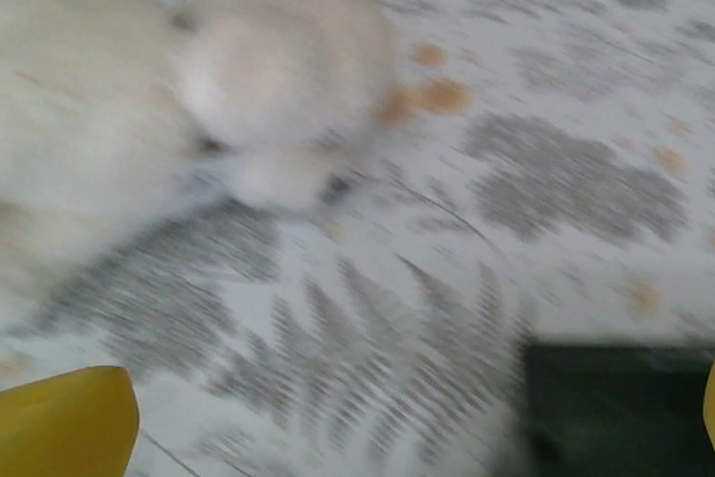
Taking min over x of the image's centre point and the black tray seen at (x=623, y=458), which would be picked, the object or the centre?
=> the centre
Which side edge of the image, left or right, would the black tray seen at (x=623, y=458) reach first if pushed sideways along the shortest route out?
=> right
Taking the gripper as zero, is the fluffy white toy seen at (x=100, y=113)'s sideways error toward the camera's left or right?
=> left
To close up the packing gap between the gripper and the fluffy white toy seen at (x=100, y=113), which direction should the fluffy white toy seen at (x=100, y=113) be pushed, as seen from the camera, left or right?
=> right
